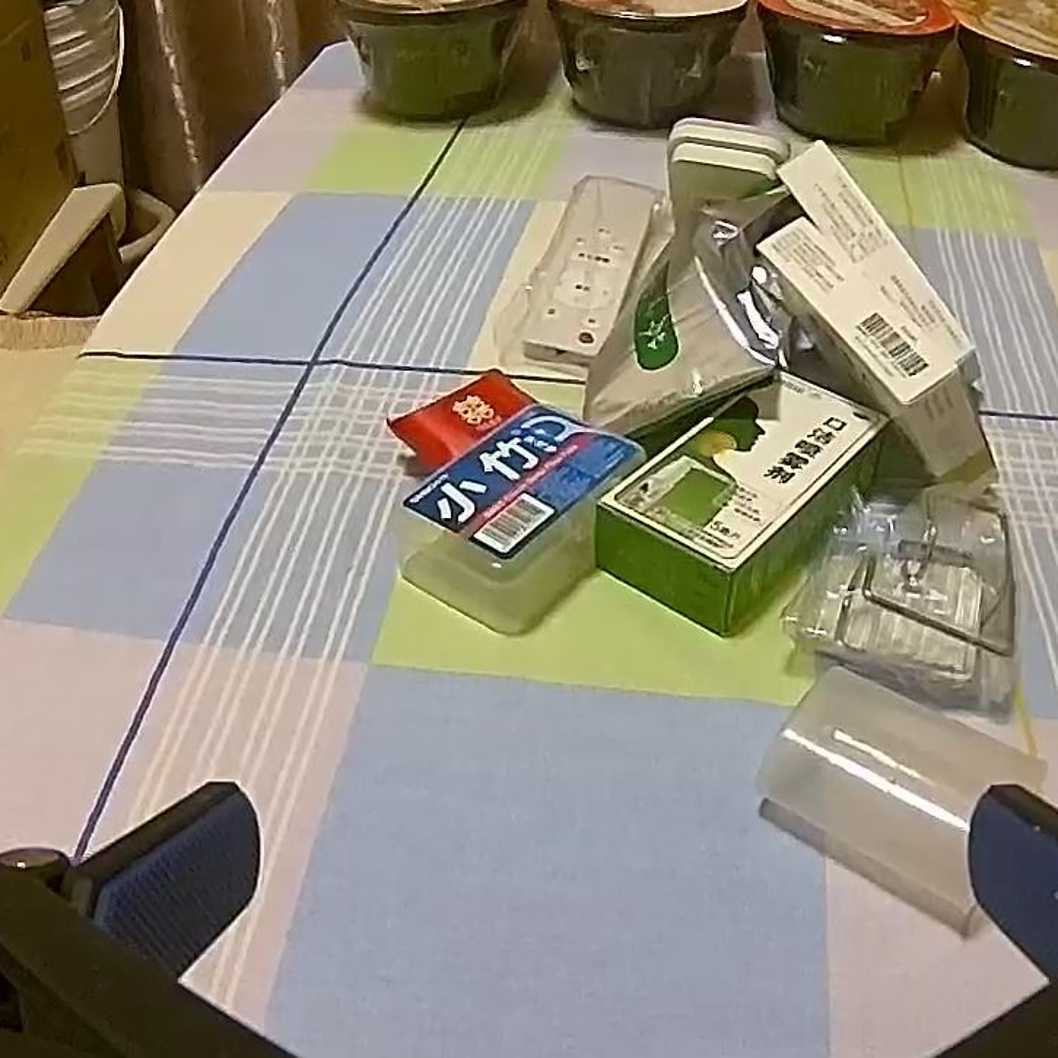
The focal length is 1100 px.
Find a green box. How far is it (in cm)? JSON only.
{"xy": [714, 526], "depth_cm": 35.9}
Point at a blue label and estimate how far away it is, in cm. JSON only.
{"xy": [536, 466], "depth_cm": 38.0}
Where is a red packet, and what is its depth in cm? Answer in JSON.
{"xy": [438, 434], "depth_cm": 41.3}
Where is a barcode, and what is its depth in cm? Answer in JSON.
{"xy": [876, 327], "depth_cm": 39.1}
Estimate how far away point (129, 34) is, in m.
1.500
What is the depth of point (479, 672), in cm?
35.2
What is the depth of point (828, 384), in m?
0.436
